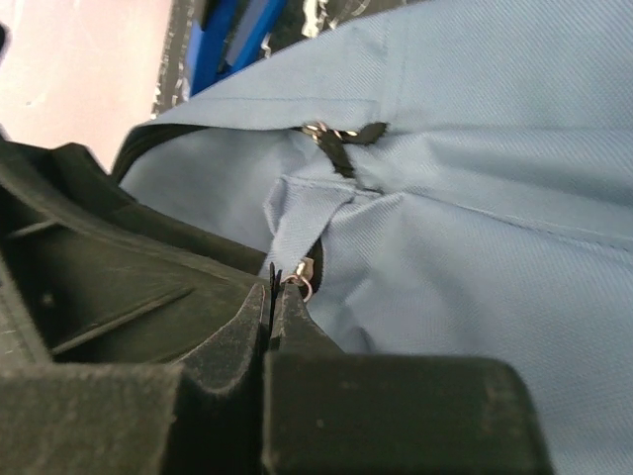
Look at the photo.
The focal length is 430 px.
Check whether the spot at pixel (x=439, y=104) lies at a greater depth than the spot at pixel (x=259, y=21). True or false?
false
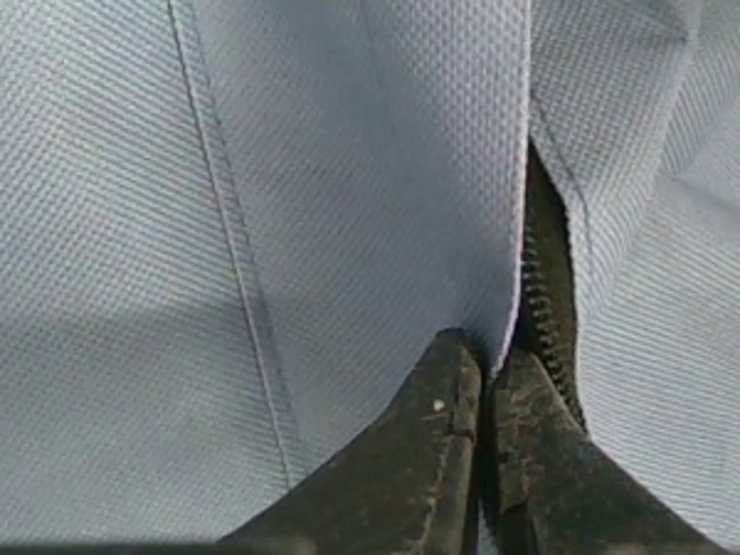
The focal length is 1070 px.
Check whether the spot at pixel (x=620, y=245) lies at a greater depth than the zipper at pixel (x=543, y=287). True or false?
true
